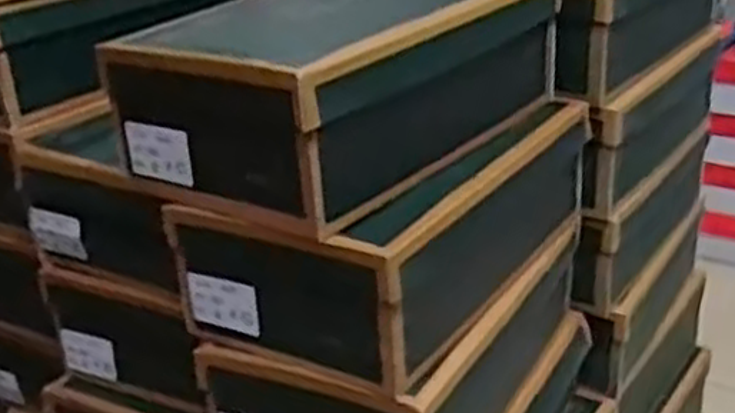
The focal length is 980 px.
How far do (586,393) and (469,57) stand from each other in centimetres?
40.6

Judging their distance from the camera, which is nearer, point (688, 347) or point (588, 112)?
point (588, 112)

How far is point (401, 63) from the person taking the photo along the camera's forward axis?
2.109ft

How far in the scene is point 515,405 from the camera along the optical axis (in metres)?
0.817

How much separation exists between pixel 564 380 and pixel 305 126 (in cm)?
44.4

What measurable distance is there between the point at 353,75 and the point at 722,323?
1.413 m

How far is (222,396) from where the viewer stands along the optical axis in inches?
28.81

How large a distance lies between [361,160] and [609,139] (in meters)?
0.308

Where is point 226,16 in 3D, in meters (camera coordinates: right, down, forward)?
(-0.112, -0.151, 0.774)

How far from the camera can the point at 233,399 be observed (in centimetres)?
73.1

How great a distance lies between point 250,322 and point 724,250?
5.490ft

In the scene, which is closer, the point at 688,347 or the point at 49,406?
the point at 49,406

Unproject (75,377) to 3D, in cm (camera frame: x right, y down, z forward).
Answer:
(-26.6, 15.6, 89.2)

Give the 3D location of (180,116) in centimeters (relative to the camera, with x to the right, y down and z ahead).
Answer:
(-12.4, -6.0, 65.1)

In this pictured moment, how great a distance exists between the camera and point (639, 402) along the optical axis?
1.079m

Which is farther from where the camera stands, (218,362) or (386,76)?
(218,362)

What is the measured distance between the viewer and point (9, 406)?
1.055m

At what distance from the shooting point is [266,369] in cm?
71.6

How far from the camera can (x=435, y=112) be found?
0.691 metres

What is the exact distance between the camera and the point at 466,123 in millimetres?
747

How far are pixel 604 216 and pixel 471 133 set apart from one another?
0.643 ft

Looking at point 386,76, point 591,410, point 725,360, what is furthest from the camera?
point 725,360

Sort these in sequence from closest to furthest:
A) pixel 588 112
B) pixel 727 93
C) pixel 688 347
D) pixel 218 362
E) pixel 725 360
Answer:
pixel 218 362
pixel 588 112
pixel 688 347
pixel 725 360
pixel 727 93
